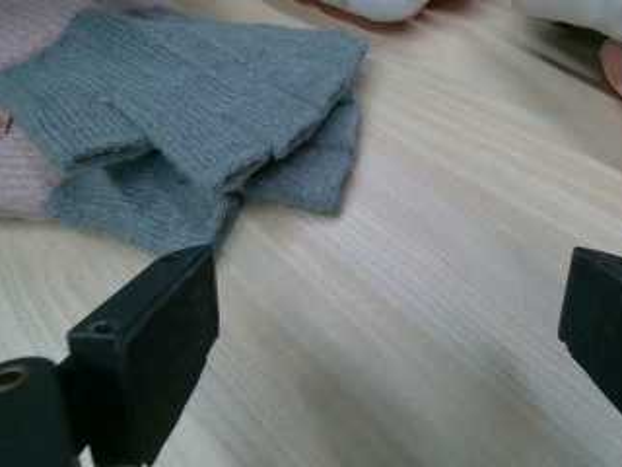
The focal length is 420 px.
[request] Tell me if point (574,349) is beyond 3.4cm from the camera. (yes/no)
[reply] yes
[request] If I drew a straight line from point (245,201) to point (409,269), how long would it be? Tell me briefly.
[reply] Best guess: 6.5cm.
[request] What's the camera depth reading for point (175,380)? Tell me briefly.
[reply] 7.7cm, roughly.
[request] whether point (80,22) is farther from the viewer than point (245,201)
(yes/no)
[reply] yes
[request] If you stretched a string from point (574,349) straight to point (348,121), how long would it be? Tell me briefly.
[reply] About 11.2cm.
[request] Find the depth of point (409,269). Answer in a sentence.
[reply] The camera is 13.4cm from point (409,269).
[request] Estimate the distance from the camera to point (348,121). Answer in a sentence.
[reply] It's about 16.3cm away.
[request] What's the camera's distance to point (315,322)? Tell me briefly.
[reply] About 13.1cm from the camera.
